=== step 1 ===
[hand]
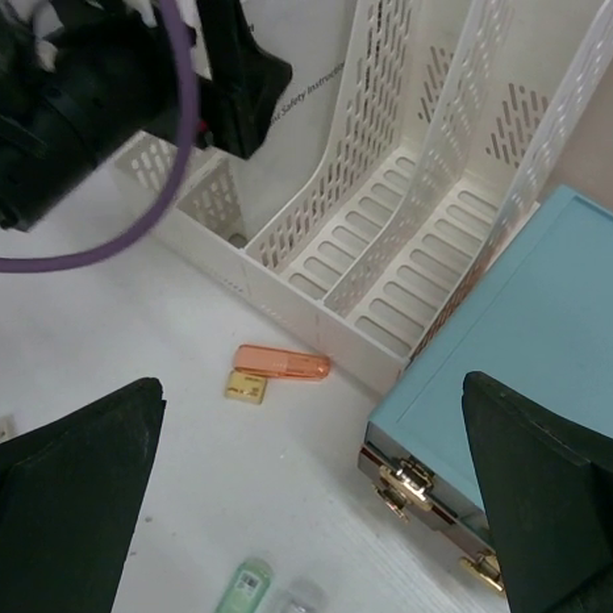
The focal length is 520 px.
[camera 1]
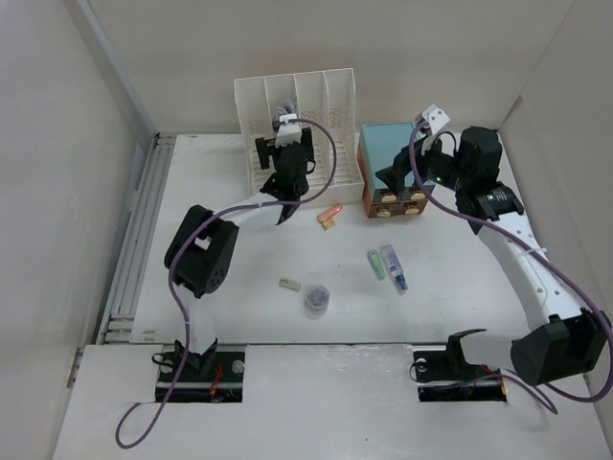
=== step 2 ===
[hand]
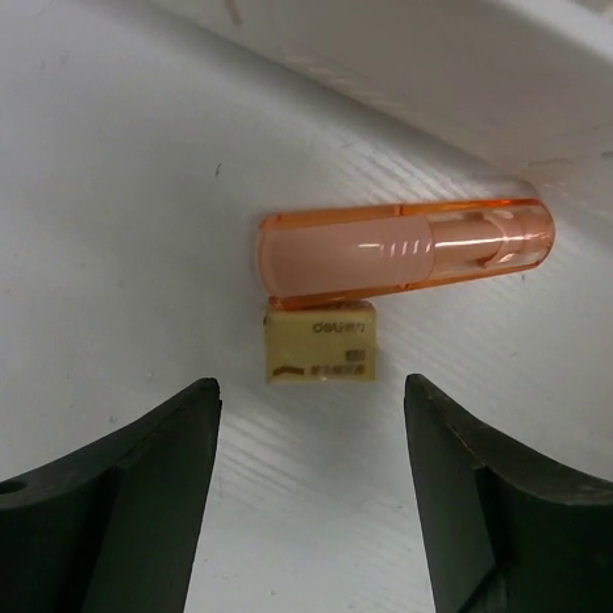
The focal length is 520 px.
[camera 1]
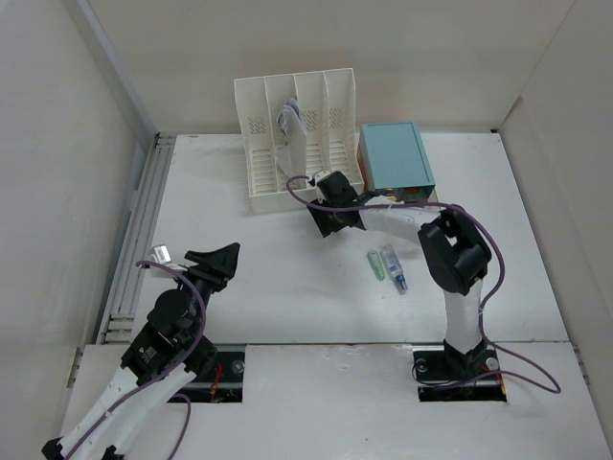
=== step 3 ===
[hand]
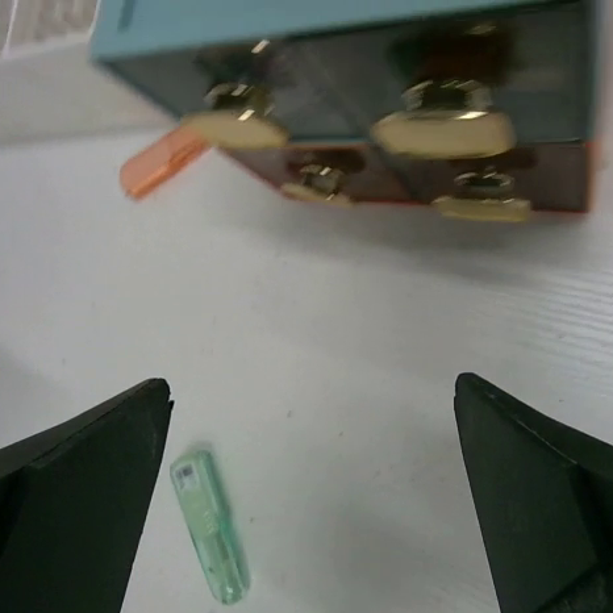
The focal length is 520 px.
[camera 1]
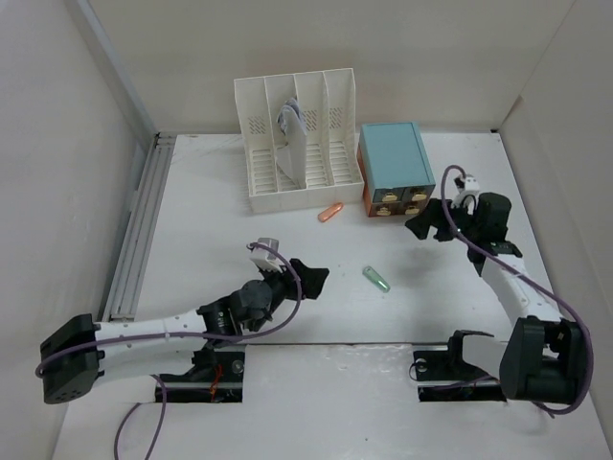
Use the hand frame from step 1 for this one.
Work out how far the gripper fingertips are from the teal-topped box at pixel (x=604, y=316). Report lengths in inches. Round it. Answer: 10
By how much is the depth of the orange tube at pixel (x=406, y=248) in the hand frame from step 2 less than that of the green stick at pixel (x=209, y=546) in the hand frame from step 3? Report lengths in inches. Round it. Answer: 6
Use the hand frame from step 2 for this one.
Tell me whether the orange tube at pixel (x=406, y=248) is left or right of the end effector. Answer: right
